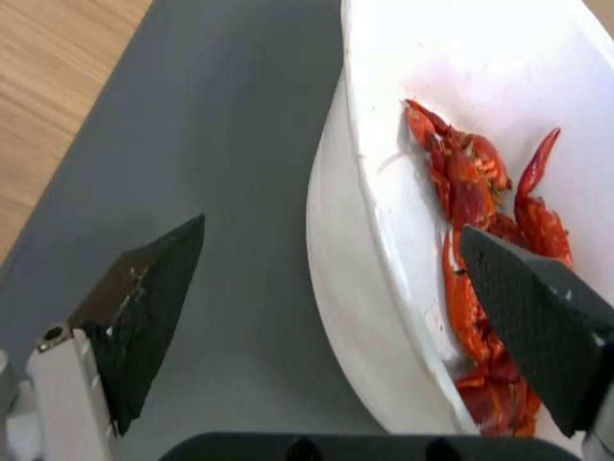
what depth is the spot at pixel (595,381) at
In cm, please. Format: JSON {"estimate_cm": 7.2}
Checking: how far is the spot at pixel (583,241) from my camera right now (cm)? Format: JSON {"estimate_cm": 20.8}
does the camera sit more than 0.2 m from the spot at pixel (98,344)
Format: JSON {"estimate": false}
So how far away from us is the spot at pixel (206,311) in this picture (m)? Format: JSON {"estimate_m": 0.163}
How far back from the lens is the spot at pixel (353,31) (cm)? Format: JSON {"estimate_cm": 11.2}
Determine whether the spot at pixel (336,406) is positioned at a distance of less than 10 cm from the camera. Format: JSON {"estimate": false}
